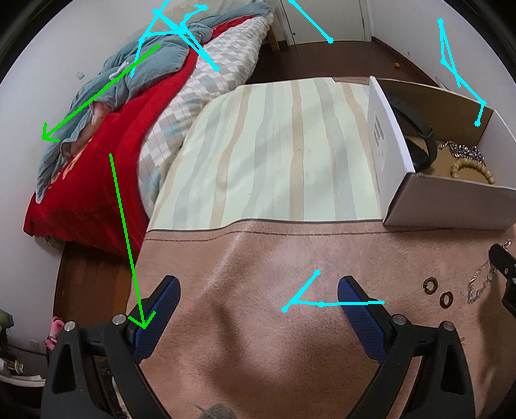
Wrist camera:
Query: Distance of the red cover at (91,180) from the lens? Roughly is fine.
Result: 27 centimetres
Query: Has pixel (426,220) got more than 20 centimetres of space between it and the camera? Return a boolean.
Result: false
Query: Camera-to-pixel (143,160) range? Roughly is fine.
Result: 25 centimetres
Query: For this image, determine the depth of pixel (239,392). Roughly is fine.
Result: 11 centimetres
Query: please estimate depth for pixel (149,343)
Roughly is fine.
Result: 6 centimetres
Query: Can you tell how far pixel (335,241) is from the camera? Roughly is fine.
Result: 15 centimetres
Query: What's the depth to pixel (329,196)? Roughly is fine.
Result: 17 centimetres
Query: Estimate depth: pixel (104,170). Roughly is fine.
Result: 26 centimetres
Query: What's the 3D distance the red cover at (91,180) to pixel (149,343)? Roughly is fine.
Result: 35 centimetres
